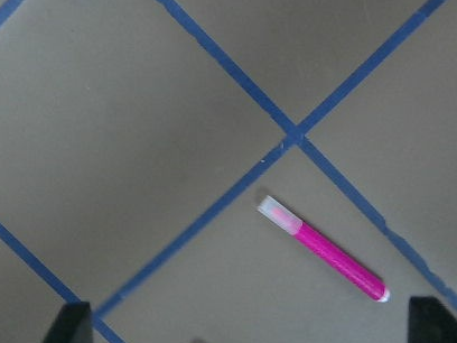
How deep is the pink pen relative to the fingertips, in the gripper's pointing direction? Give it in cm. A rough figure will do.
26 centimeters

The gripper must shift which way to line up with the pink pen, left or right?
Right

